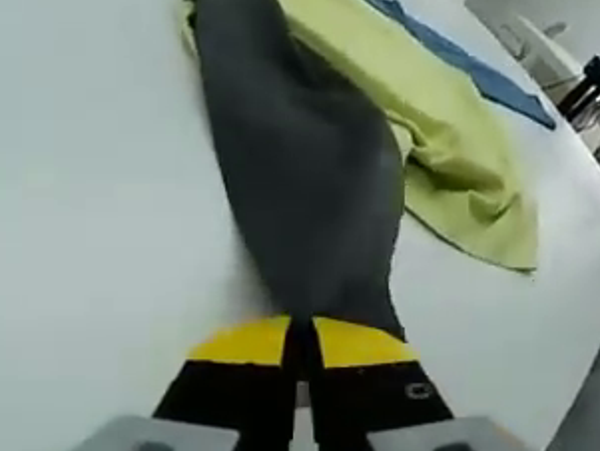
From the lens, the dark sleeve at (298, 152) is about 19.8 centimeters away.
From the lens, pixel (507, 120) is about 47.3 centimeters away.
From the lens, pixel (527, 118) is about 53.9 centimeters away.
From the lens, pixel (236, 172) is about 18.9 centimeters away.
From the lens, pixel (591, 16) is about 346.8 centimeters away.
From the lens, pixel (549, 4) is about 375.0 centimeters away.
